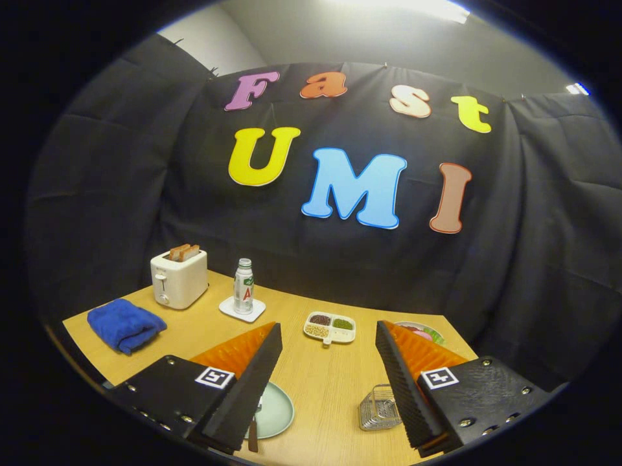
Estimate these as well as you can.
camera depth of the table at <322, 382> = 34.8 centimetres
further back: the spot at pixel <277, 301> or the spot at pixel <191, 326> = the spot at pixel <277, 301>
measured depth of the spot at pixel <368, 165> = 70.8 centimetres
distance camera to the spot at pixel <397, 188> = 69.2 centimetres
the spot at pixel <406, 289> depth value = 71.7 centimetres
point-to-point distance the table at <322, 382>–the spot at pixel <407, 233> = 60.1 centimetres
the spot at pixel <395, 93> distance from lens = 65.0 centimetres
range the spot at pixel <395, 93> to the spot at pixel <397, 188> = 50.0 centimetres
